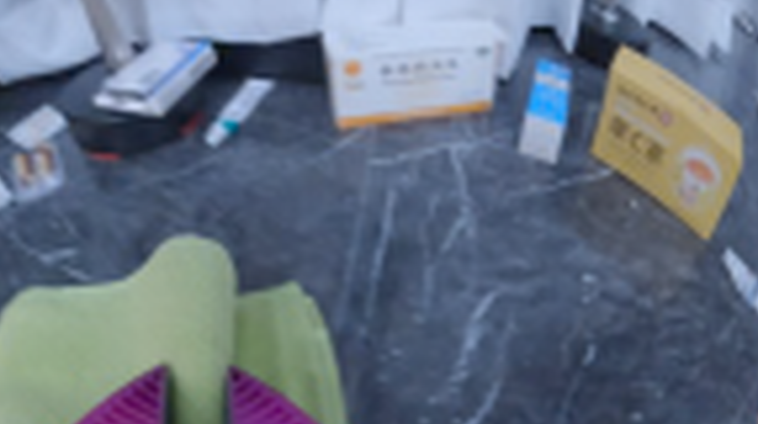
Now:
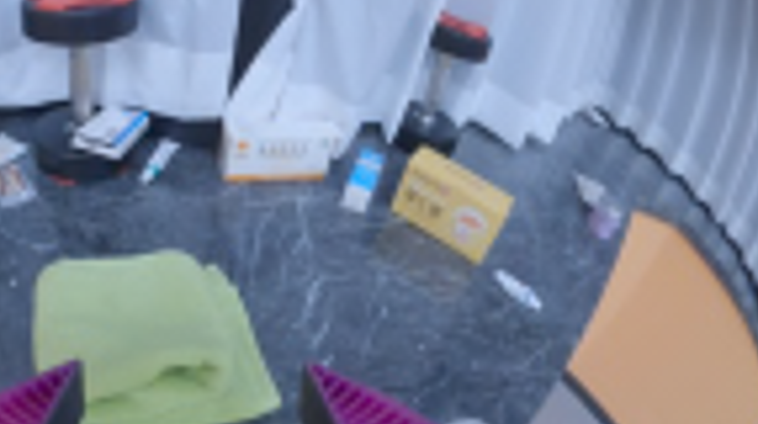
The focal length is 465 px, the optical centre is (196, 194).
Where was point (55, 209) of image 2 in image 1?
[83, 198]
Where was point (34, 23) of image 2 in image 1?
out of view
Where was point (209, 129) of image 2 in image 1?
[307, 53]
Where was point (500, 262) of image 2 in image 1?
[727, 236]
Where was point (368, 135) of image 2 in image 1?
[540, 42]
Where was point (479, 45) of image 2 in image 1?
out of view
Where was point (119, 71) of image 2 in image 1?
out of view
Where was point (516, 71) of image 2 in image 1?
out of view
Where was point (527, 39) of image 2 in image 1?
out of view
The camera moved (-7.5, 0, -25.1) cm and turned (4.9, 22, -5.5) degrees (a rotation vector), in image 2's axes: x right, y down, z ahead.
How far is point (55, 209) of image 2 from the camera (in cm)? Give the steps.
Same point in image 1: (83, 198)
Lens distortion: small
With the camera's turn undone = (83, 198) rotated by (-4.9, -22, 5.5) degrees = (-140, 220)
Disparity in x = -140 − 55 = -195 px
Pixels from centre = -140 − 196 = -336 px
Depth = (focal length × move right − pixels from centre × move ahead) ÷ disparity = (465 × (-7.5) − (-336) × (-25.1)) ÷ (-195) = (-3487.5 − 8433.6) ÷ (-195) = -11921.1 ÷ (-195) = 61.1 cm
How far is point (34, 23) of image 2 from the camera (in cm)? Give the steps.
Same point in image 1: out of view, so can't triangulate
Estimated depth ≈ 52.9 cm
